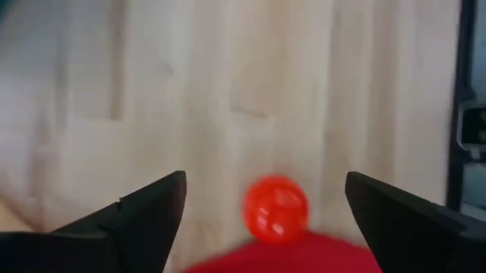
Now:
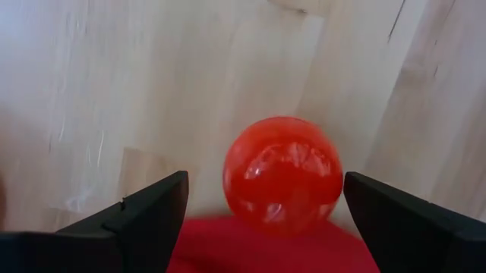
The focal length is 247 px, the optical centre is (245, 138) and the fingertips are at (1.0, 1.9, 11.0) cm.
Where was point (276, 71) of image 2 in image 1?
[255, 150]
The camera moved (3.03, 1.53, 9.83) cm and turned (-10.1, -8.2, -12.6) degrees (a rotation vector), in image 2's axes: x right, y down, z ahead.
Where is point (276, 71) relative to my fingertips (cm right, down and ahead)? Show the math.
In image 1: (255, 150)
Lens distortion: small
Without the rotation = (255, 150) rotated by (10.1, 8.2, 12.6) degrees = (293, 112)
Shift in y = 112 - 71 = 41 px
Pixels from centre = 112 - 138 = -26 px
Depth = (focal length * move down - pixels from centre * move ahead) / shift = (247 * 1.53 - (-26) * 9.83) / 41 = (377.91 - (-255.58)) / 41 = 633.49 / 41 = 15.5 cm
Right of the camera = (x - centre x) * depth / focal length = (276 - 245) * 15.5 / 247 = 1.9 cm
Down from the camera = (y - centre y) * depth / focal length = (71 - 138) * 15.5 / 247 = -4.2 cm
From the fingertips = (right, down, depth) - fingertips = (1.9, -4.2, 15.5) - (1.0, 1.9, 11.0) = (0.9, -6.1, 4.5) cm
Between the fingers? no
